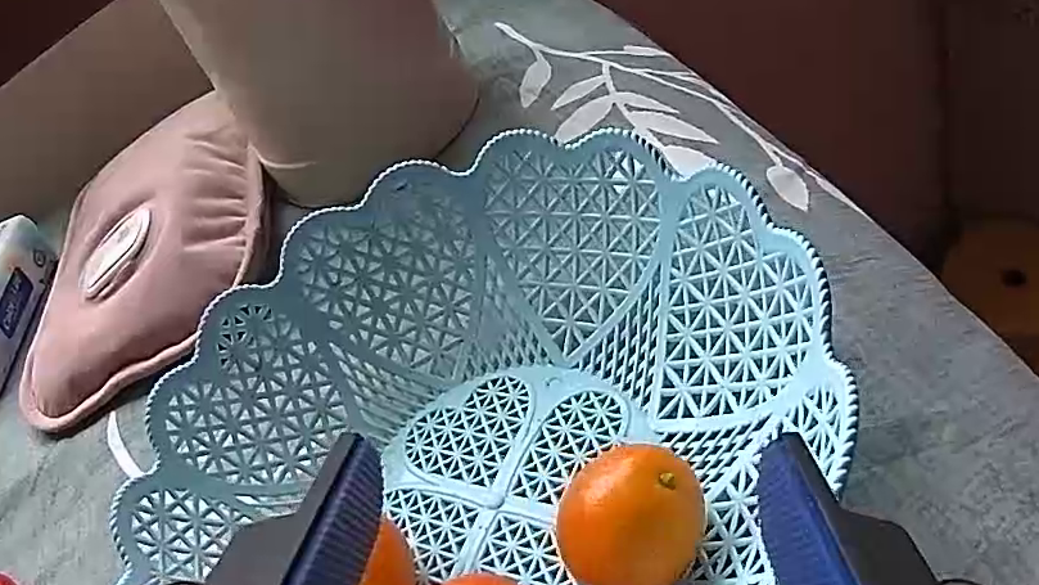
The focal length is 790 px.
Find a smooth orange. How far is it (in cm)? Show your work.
Position in the image: (632, 513)
Edges: (556, 522), (704, 522)
Size in pixels = 704 - 556 = 148 px
True size ≈ 3.6 cm
Depth = focal length * true size / size in pixels = 790 * 3.6 / 148 = 19.2 cm
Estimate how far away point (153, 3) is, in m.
0.53
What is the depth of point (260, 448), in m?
0.25
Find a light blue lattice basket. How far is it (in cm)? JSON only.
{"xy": [546, 305], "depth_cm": 27.0}
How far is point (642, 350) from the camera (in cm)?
24.8
